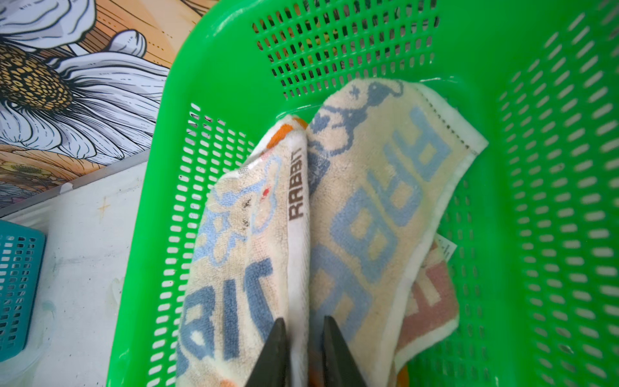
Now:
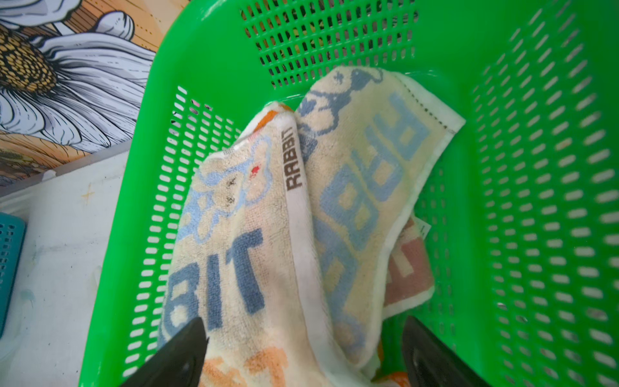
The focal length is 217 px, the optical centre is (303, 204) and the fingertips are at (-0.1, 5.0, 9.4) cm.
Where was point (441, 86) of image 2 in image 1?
[464, 93]
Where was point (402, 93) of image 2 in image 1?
[423, 108]
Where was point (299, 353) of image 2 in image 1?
out of view
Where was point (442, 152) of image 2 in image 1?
[464, 172]
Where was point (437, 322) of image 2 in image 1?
[465, 343]
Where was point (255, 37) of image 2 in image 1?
[267, 50]
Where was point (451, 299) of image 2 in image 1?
[482, 320]
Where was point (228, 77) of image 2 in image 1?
[240, 90]
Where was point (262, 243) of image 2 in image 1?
[272, 274]
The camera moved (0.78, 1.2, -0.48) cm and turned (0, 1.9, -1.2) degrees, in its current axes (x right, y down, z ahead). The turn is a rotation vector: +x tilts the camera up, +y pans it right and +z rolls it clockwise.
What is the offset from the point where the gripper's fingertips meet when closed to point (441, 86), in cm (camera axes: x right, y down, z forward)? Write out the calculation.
Same point in image 1: (464, 93)
Lens distortion: small
Corrected for the turn = (464, 93) rotated by (0, -1.9, 1.2) degrees = (455, 99)
Shift in x = 455 - 441 = 14 px
Pixels from centre = 455 - 303 = 152 px
Depth = (focal length * move right - pixels from centre * move ahead) / shift = (217 * 0.78 - 152 * (-0.48)) / 14 = (169.26 - (-72.96)) / 14 = 242.22 / 14 = 17.3 cm
Right of the camera ≈ 11.0 cm
Down from the camera ≈ -8.9 cm
From the fingertips = (right, down, depth) - fingertips = (11.0, -8.9, 17.3) - (-0.1, 5.0, 9.4) = (11.1, -13.9, 7.9) cm
Between the fingers? no
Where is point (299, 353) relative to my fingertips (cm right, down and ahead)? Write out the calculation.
Same point in image 1: out of view, so can't triangulate
Depth ≈ 9.9 cm
Right of the camera ≈ -0.2 cm
Down from the camera ≈ 6.3 cm
From the fingertips = (right, down, depth) - fingertips = (-0.2, 6.3, 9.9) - (-0.1, 5.0, 9.4) = (-0.1, 1.3, 0.5) cm
Between the fingers? maybe
